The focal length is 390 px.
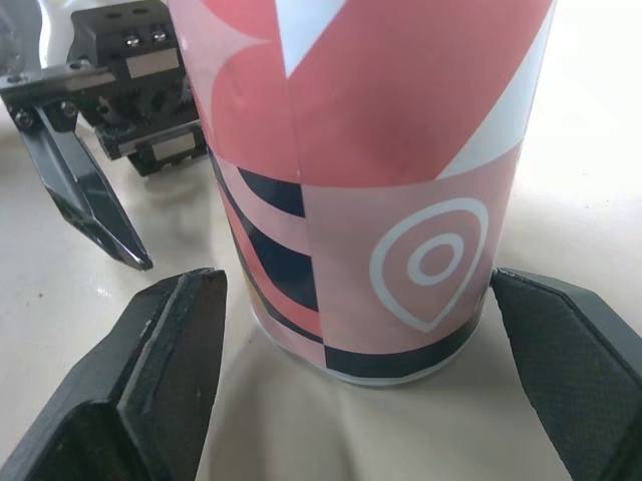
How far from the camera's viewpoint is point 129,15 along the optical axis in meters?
0.141

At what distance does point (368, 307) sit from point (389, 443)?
34 millimetres

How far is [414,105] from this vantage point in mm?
55

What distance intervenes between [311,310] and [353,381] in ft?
0.087

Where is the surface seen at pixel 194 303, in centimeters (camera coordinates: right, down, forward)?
(-2.5, 1.2, 7.5)

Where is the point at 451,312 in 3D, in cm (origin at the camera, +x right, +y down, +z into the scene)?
(2.8, 1.5, 8.7)

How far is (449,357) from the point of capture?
0.099 meters

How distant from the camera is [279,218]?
69 mm

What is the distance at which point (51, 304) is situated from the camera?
121mm

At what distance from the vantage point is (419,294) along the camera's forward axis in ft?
0.255

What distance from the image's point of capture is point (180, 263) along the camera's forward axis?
0.133m

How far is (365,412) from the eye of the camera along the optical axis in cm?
9.3

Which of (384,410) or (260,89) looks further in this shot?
(384,410)

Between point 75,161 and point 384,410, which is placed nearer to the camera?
point 384,410

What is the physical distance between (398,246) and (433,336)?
31 millimetres
